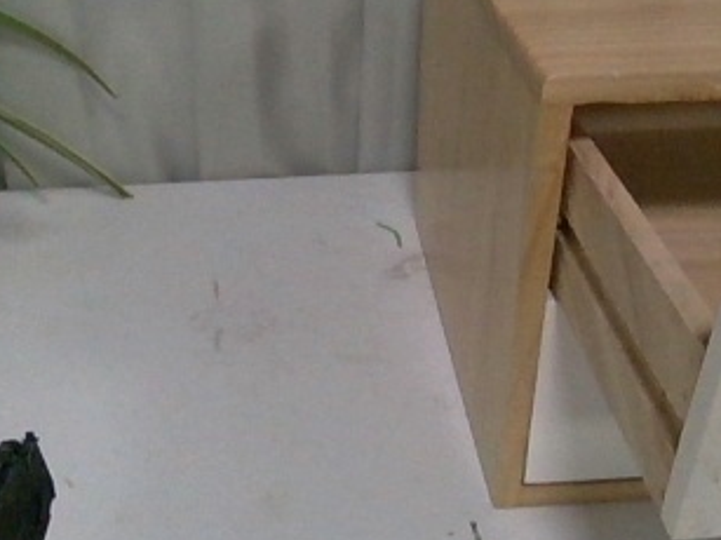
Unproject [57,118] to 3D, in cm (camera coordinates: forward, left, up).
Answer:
(62.5, 20.7, 10.3)

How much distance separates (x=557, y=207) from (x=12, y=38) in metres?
0.408

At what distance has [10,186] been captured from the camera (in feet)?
2.139

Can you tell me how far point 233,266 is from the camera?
1.904 ft

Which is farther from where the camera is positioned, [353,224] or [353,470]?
[353,224]

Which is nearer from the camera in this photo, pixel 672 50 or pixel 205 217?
pixel 672 50

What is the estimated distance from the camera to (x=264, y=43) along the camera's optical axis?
0.614 m

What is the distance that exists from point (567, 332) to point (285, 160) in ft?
1.134

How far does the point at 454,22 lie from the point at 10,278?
1.017 feet

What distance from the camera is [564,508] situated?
0.426 m

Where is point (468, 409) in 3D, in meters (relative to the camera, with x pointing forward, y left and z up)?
(0.471, -0.053, -0.069)

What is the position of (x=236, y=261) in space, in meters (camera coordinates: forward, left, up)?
(0.585, 0.078, 0.005)

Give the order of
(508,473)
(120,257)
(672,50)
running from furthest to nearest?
(120,257) → (508,473) → (672,50)

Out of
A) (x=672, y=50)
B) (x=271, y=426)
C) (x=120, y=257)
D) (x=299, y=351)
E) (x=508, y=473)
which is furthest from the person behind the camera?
(x=120, y=257)

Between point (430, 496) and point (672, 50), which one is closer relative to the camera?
point (672, 50)

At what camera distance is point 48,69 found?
60.4cm

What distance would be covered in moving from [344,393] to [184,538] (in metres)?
0.117

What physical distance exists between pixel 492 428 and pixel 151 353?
19.7cm

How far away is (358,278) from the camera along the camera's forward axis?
1.881ft

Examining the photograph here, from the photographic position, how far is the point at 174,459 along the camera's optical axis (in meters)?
0.446

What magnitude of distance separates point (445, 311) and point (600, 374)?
21.2 centimetres

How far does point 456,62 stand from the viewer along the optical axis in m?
0.453

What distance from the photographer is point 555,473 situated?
0.412 meters
